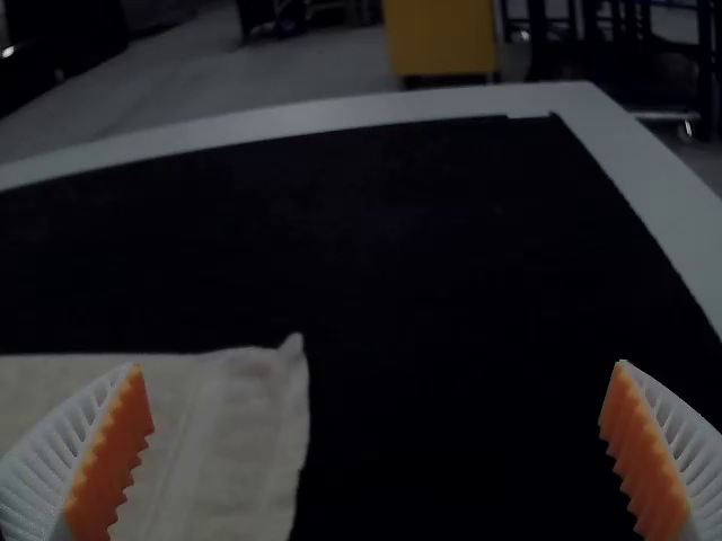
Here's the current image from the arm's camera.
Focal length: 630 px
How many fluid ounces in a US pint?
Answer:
16 fluid ounces
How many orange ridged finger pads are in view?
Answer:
There are two orange ridged pads.
Ranking the surface at column 163, row 440 and the surface at column 685, row 114 by distance from the camera, which comes out farther? Reply in plain English.
Answer:
The surface at column 685, row 114 sits farther back.
Looking at this photo, is the surface at column 561, row 111 farther from the camera than the towel located at column 243, row 418? (Y/N)
Answer:
Y
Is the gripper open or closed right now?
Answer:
open
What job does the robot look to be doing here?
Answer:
handling or folding a cloth
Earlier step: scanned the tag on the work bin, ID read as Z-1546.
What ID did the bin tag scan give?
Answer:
The bin tag read Z-1546.
